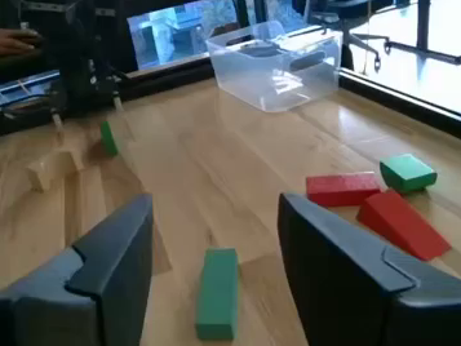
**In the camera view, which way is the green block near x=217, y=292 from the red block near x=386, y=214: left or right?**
left

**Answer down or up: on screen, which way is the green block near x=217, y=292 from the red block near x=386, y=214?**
down

